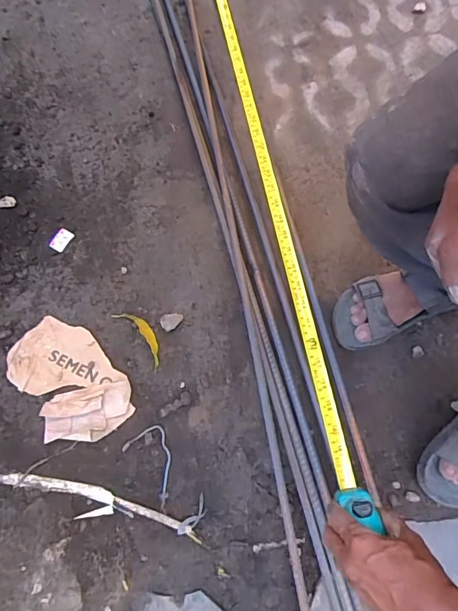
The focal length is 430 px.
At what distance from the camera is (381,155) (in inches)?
15.38

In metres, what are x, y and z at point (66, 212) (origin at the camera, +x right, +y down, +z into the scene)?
(-0.316, -0.181, 0.841)

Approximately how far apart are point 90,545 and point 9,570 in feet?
0.348

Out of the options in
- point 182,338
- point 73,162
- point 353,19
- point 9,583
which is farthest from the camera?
point 353,19

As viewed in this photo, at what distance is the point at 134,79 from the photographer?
0.924 meters

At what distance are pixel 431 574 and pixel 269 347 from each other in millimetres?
433

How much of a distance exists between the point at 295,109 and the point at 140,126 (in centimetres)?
32.6

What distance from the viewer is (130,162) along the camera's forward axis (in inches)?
34.59

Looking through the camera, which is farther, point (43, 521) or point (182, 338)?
point (182, 338)

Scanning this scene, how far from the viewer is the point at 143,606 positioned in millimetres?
612

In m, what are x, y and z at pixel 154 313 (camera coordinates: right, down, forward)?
(-0.134, 0.014, 0.776)

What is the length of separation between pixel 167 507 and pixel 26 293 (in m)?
0.443

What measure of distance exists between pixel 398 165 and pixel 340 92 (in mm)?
637

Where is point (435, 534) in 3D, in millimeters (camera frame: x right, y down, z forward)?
(311, 344, 649)

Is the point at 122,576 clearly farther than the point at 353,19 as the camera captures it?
No

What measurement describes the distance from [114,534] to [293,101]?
0.874m

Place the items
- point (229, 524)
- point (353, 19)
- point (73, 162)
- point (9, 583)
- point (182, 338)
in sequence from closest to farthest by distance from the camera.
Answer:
1. point (9, 583)
2. point (229, 524)
3. point (182, 338)
4. point (73, 162)
5. point (353, 19)

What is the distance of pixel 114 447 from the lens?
0.680 metres

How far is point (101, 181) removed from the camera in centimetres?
86.5

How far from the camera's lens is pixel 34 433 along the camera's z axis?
0.684 meters

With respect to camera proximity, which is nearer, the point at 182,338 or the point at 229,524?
the point at 229,524

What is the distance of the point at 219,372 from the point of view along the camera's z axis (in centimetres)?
74.6

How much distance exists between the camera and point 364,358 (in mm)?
755
